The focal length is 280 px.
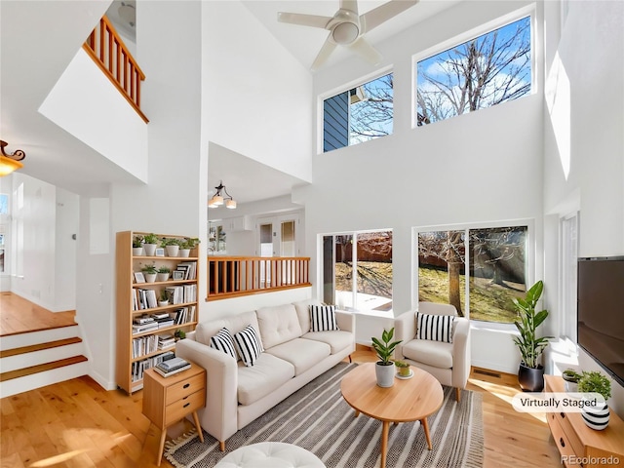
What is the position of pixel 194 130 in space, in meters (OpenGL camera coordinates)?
(-1.47, 1.30, -3.50)

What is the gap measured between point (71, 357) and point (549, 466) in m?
5.13

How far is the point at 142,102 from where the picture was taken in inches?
148

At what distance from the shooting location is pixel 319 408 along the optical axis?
276 centimetres

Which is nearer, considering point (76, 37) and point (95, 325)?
point (76, 37)

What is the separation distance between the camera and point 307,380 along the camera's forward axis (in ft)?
10.3

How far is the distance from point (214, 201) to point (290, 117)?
6.53 feet

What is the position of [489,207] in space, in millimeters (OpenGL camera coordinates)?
(2347, 354, -3695)

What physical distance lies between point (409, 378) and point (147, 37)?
5.31 metres

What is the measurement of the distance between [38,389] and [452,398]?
4.58m

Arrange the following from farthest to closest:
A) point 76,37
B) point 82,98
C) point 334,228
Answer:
point 334,228 > point 82,98 > point 76,37

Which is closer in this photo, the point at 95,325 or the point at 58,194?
the point at 95,325

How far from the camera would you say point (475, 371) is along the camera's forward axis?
362cm

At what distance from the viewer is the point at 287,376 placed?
274 cm

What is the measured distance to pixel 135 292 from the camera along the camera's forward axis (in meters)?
3.04

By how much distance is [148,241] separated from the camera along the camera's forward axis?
10.3 feet

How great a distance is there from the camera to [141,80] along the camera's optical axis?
3773 millimetres

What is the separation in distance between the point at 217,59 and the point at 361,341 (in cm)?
472

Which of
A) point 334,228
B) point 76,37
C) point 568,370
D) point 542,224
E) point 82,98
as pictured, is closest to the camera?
point 76,37

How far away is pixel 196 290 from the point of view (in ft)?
11.2

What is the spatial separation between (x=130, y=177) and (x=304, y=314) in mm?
2845

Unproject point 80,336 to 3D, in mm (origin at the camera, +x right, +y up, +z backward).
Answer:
(-3232, -1436, -3910)
